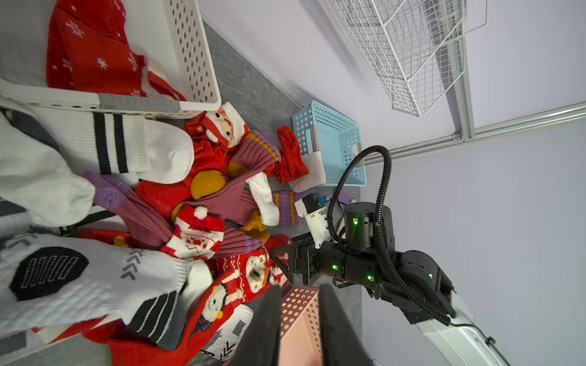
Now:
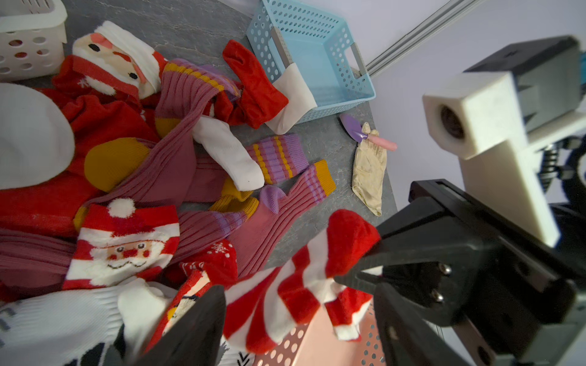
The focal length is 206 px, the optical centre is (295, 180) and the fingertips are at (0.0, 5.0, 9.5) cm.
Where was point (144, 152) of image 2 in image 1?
[223, 183]
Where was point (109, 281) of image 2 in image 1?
[182, 255]
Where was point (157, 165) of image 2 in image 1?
[226, 193]
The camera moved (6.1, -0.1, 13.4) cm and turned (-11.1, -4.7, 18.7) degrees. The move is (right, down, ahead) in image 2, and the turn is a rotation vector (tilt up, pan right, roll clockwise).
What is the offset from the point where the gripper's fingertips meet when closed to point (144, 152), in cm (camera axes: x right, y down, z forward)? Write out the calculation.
In image 1: (223, 183)
Lens distortion: small
Without the rotation = (223, 183) rotated by (11.1, 4.7, -18.7) degrees = (239, 164)
Parallax in x = 239 - 144 = 95 px
Pixels from centre = 239 - 295 = -56 px
Depth = (focal length * move right - pixels from centre * move ahead) / parallax = (206 * 6.1 - (-56) * 13.4) / 95 = (1256.6 - (-750.4)) / 95 = 2007 / 95 = 21.1 cm
Right of the camera: about -15.4 cm
Down from the camera: about -2.7 cm
From the fingertips = (right, down, depth) - fingertips = (-15.4, -2.7, 21.1) - (0.0, 5.0, 9.5) = (-15.4, -7.7, 11.6) cm
Between the fingers? no
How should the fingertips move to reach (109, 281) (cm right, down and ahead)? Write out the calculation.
In image 1: (182, 255)
Lens distortion: small
Without the rotation = (182, 255) rotated by (11.1, 4.7, -18.7) degrees = (230, 237)
Parallax in x = 230 - 109 = 121 px
Pixels from centre = 230 - 295 = -65 px
Depth = (focal length * move right - pixels from centre * move ahead) / parallax = (206 * 6.1 - (-65) * 13.4) / 121 = (1256.6 - (-871)) / 121 = 2127.6 / 121 = 17.6 cm
Right of the camera: about -15.9 cm
Down from the camera: about 8.1 cm
From the fingertips = (right, down, depth) - fingertips = (-15.9, 8.1, 17.6) - (0.0, 5.0, 9.5) = (-15.9, 3.1, 8.1) cm
Between the fingers? no
